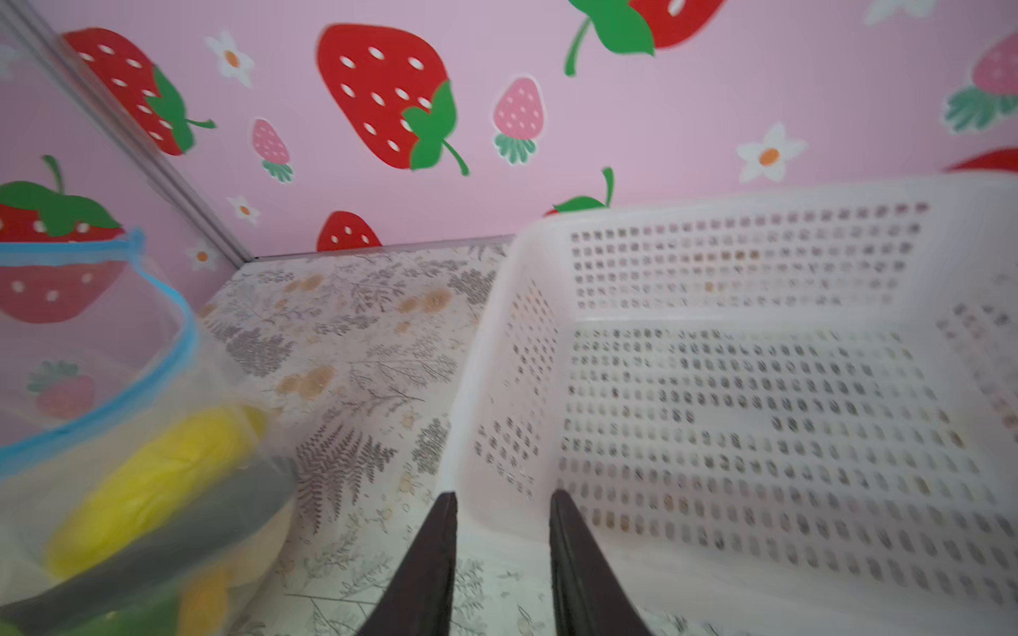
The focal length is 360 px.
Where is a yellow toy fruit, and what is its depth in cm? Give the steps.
Pixel: (203, 447)
Edge pixels: (130, 457), (173, 513)
Span in pixels = √((173 − 130)² + (513 − 457)²) = 71 px
Physical span ≈ 4.2 cm
Distance = focal length × physical span ÷ span in pixels = 360 × 4.2 ÷ 71 = 21.3 cm
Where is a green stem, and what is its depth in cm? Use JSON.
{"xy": [574, 49], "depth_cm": 38.0}
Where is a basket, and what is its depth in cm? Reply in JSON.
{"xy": [744, 367], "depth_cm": 30.2}
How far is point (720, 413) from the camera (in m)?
0.28
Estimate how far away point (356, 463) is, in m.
0.35
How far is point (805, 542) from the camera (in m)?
0.22
